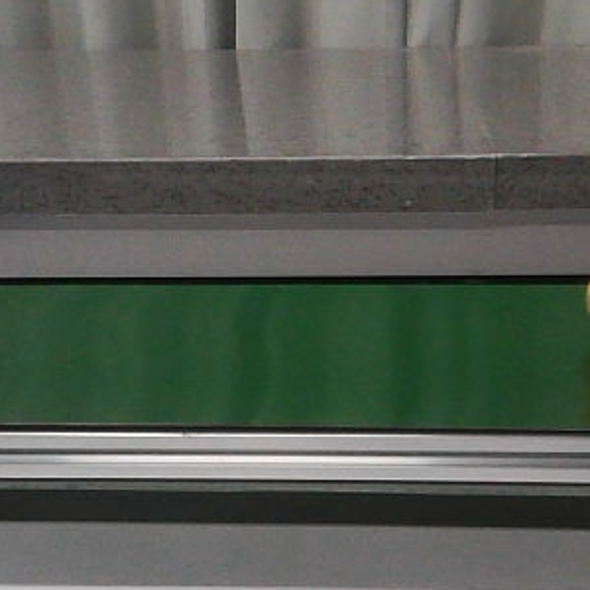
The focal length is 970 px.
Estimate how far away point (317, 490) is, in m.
0.441
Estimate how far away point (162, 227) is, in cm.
68.7
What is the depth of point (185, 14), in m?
1.247
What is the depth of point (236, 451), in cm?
36.7
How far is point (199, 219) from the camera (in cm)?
68.3
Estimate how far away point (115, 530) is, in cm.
41.7
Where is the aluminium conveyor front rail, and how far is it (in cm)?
(30, 459), 36.9 cm
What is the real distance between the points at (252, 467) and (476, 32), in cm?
98.8
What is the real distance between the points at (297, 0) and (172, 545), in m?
1.013
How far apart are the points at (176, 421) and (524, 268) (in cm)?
38.9
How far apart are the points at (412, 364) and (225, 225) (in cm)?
32.0
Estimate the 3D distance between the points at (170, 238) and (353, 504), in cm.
32.6
